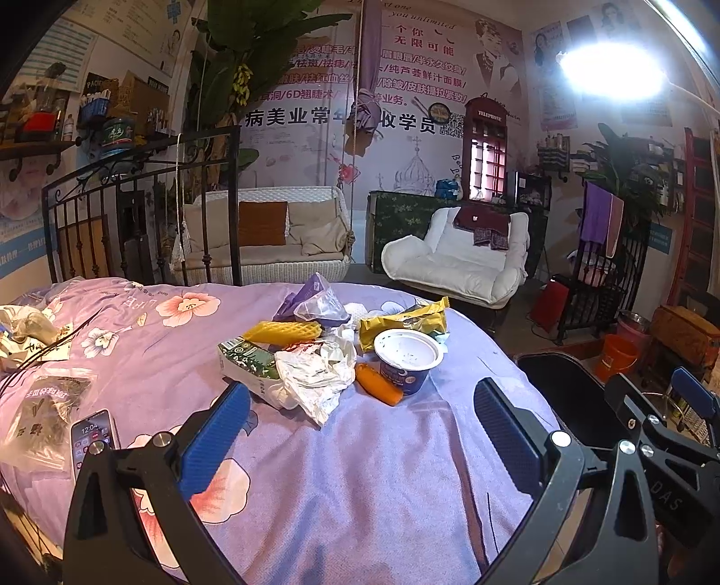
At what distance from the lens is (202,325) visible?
0.466 meters

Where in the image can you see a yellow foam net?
(281, 333)

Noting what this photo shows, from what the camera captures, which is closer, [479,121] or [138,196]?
[138,196]

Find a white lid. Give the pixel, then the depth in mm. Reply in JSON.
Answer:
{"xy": [407, 360], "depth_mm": 327}

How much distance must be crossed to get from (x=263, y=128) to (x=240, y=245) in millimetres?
1367

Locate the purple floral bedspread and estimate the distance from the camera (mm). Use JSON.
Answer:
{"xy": [360, 473], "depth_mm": 217}

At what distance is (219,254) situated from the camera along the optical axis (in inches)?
62.18

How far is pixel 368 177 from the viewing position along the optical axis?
252.4cm

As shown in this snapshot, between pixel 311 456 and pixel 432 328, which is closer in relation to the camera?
pixel 311 456

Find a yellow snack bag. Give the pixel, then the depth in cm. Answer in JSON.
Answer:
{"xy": [403, 320], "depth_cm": 40.0}

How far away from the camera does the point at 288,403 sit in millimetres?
274

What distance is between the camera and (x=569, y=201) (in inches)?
82.12

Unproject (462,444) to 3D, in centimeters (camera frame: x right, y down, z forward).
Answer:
(10.7, 14.8, 24.8)

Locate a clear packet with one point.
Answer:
(43, 414)

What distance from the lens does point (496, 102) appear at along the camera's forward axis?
217.1 cm

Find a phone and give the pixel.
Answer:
(92, 439)

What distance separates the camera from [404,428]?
0.275 metres

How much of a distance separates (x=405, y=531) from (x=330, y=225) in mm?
1706

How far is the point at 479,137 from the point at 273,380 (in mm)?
3090

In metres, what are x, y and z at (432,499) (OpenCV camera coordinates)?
(0.061, 0.169, 0.188)

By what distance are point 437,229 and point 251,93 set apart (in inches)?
78.05

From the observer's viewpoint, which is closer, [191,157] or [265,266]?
[265,266]

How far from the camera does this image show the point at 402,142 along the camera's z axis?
2.413 meters
